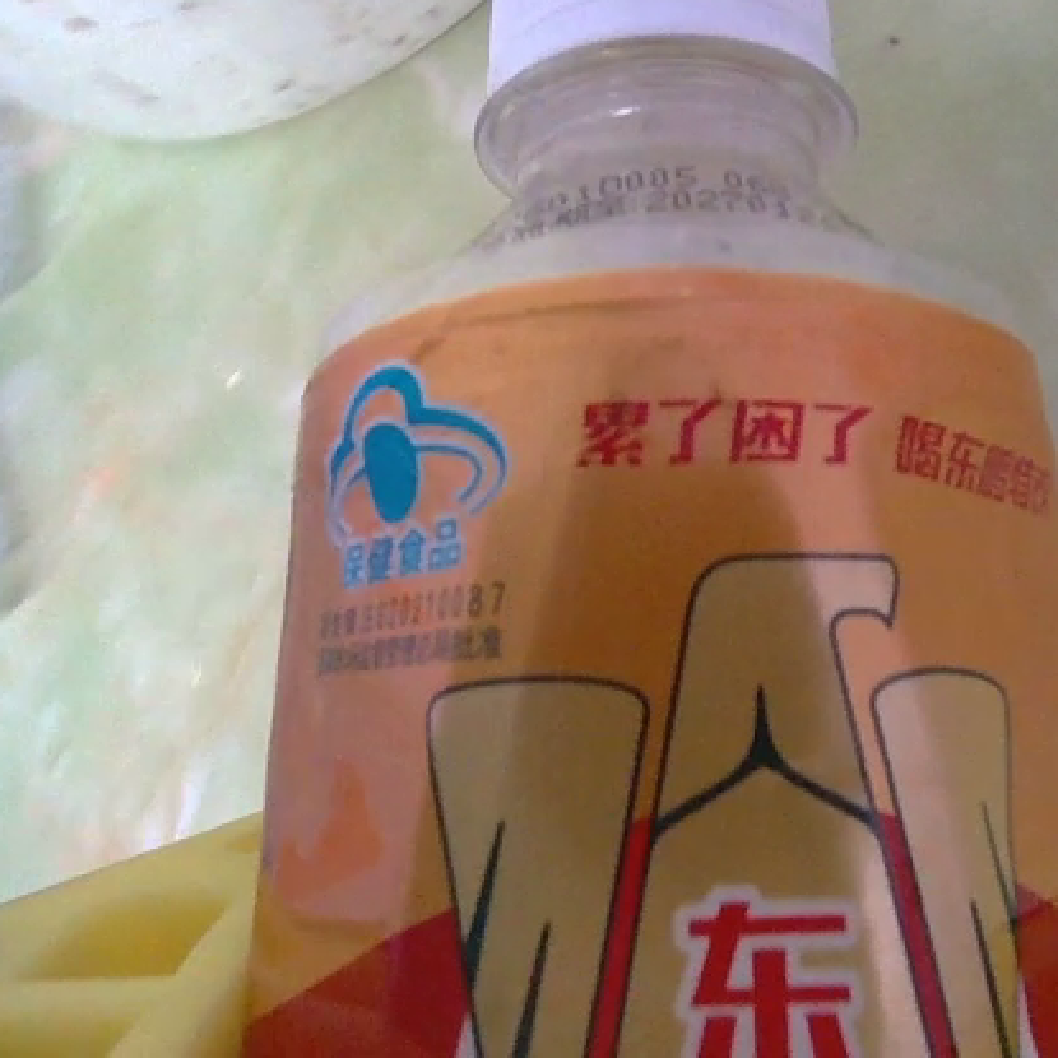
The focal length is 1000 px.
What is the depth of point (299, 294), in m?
0.169
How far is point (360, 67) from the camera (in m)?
0.162
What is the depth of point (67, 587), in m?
0.185
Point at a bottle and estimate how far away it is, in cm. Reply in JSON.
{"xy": [689, 740], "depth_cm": 5.9}
